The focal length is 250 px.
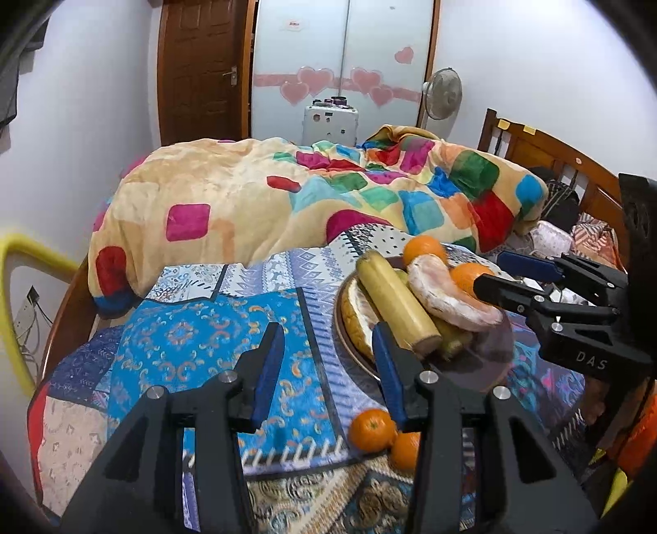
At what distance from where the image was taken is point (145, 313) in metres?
0.244

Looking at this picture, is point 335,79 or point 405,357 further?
point 335,79

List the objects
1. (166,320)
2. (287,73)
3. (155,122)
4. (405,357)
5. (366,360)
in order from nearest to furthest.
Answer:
(405,357) → (366,360) → (166,320) → (287,73) → (155,122)

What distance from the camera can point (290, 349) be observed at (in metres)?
0.218

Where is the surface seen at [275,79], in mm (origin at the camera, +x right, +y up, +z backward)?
(-398, 1365, -1466)

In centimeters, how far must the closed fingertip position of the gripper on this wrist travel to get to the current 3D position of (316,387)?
8.8

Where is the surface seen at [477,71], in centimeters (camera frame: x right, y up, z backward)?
(106.0, 138.4, -116.4)

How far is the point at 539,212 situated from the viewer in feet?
1.915

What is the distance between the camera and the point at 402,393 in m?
0.071

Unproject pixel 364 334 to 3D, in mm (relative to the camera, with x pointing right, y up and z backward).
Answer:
(28, -55, -195)

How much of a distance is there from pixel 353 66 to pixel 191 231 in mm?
1888

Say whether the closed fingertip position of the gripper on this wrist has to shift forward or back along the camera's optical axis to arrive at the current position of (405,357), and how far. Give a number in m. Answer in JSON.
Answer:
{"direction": "back", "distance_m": 0.042}

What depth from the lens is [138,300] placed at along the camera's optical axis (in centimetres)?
42.8

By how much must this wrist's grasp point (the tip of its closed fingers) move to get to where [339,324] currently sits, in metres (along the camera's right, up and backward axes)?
(0.009, -0.018, -0.090)

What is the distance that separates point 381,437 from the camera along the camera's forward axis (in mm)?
136

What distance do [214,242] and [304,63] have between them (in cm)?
177.7

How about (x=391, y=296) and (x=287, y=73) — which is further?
(x=287, y=73)

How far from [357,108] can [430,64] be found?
2.753 ft

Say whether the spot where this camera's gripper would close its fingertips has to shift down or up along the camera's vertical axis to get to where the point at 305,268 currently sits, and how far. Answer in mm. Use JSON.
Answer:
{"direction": "up", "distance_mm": 30}

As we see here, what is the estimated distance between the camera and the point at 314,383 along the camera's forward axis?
192mm

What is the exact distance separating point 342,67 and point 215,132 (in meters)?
1.341

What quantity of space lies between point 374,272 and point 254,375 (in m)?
0.164

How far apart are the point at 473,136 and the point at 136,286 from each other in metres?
2.003

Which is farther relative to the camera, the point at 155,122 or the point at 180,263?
the point at 155,122

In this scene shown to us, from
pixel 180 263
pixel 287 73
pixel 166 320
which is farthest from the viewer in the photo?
pixel 287 73

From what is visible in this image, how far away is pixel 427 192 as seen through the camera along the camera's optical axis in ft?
2.028

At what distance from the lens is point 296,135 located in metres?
1.778
